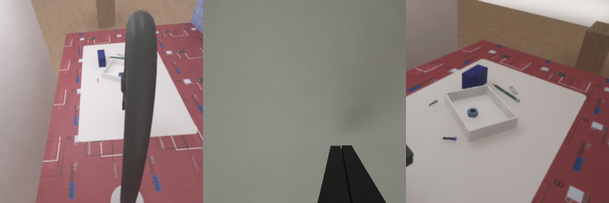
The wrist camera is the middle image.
Tell me how far into the scene point x=382, y=26 sits, measured from the camera. Tell me briefly. Its depth is about 9.0 centimetres.
Tell me how far into the scene point x=217, y=123 sits, measured from the camera. Tell me briefly. Its depth is about 12.7 centimetres.
Tell me how far into the scene point x=283, y=36 sits, measured from the camera. Tell me briefly. Its depth is about 9.9 centimetres.
Tell me how far into the scene point x=405, y=174 sits, measured from the camera. Tell me briefly. Its depth is about 12.6 centimetres.
Tell me how far into the scene point x=219, y=139 sits, measured from the camera. Tell me briefly. Its depth is about 13.2 centimetres.
Tell me how far into the scene point x=295, y=53 sits, measured from the camera. Tell me briefly. Its depth is about 10.1 centimetres.
depth from camera for point x=348, y=81
Tell me briefly. I'd say 10.4 centimetres.
What is the true 3D distance from point x=405, y=174 to point x=295, y=53? Tell me briefly. Around 12.5 centimetres.
